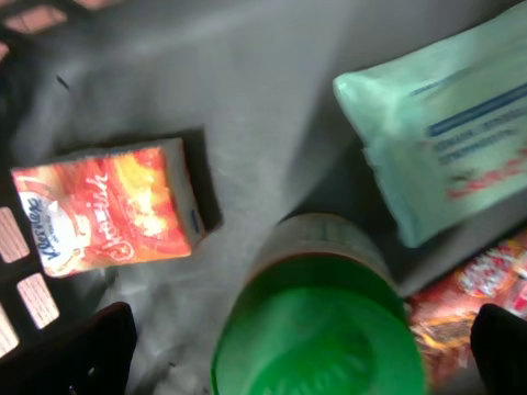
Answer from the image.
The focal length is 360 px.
(1) Is the orange-red packet seen at (108,203) wider than 110 mm across? True or false?
Solution: false
(2) Which way must the orange-red packet seen at (108,203) move to be centred horizontally in the photo, right or left?
Solution: right
